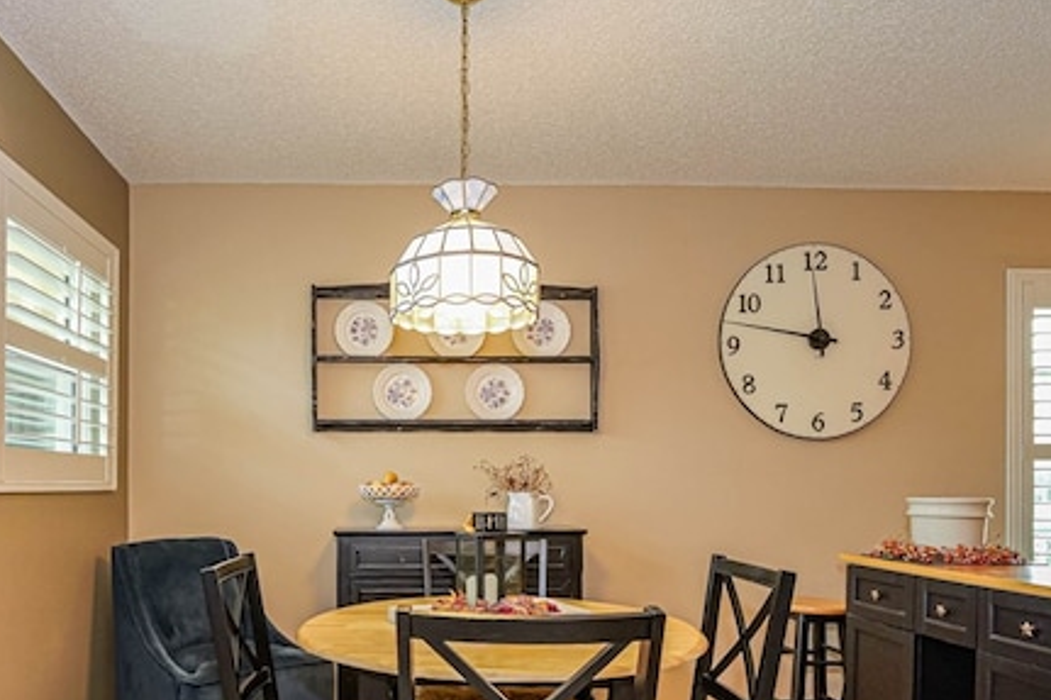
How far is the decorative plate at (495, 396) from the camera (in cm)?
418.8
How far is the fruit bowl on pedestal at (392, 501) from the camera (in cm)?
401.6
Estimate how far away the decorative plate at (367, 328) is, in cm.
416.0
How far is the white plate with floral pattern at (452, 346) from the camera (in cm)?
416.0
